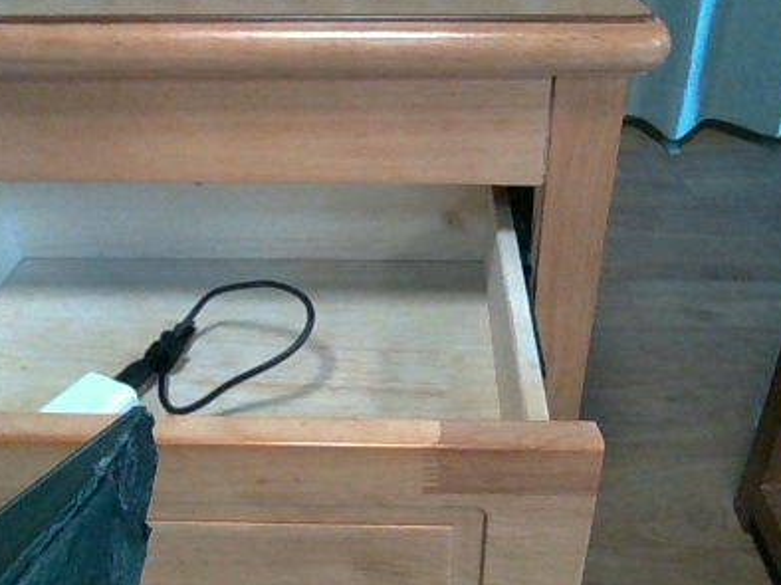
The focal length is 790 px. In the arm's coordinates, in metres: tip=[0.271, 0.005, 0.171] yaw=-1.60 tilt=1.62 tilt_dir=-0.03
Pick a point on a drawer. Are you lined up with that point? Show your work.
Drawer: at (260, 538)
Going straight down, the gripper lands: below the picture
Gap right in the picture ≈ -0.065 m
Gap up in the picture ≈ 0.132 m
Picture right, in the arm's axes = (cos(yaw), sin(yaw)) = (cos(-1.60), sin(-1.60)) = (-0.029, -1.000)
Picture up, in the arm's axes = (-sin(yaw), cos(yaw)) = (1.000, -0.029)
Move = gap right · picture right + gap up · picture up = -0.065 · (-0.029, -1.000) + 0.132 · (1.000, -0.029) = (0.134, 0.061) m
New position = tip + move = (0.271, 0.005) + (0.134, 0.061) = (0.405, 0.066) m
Length of the move = √(0.134² + 0.061²) = 0.147 m
Lined up (within 0.02 m)? 0.147 ≥ 0.02, so no
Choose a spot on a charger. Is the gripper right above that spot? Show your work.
Charger: at (94, 393)
Going straight down, the gripper lands: below the picture
Gap right in the picture ≈ -0.176 m
Gap up in the picture ≈ 0.256 m
Picture right, in the arm's axes = (cos(yaw), sin(yaw)) = (cos(-1.60), sin(-1.60)) = (-0.029, -1.000)
Picture up, in the arm's axes = (-sin(yaw), cos(yaw)) = (1.000, -0.029)
Move = gap right · picture right + gap up · picture up = -0.176 · (-0.029, -1.000) + 0.256 · (1.000, -0.029) = (0.261, 0.169) m
New position = tip + move = (0.271, 0.005) + (0.261, 0.169) = (0.532, 0.174) m
Length of the move = √(0.261² + 0.169²) = 0.311 m
Lined up (within 0.02 m)? 0.311 ≥ 0.02, so no
